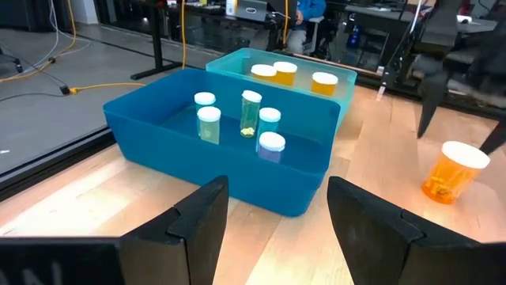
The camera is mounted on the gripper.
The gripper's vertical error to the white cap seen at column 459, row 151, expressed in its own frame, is 5.0cm down.
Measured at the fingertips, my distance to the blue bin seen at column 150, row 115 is 30.1cm.
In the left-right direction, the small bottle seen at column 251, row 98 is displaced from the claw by 1.6cm to the left.
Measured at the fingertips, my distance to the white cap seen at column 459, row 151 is 28.7cm.
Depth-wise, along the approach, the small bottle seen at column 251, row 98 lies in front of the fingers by 25.7cm.
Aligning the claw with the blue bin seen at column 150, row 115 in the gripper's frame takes 15.8cm to the left and 2.9cm down.
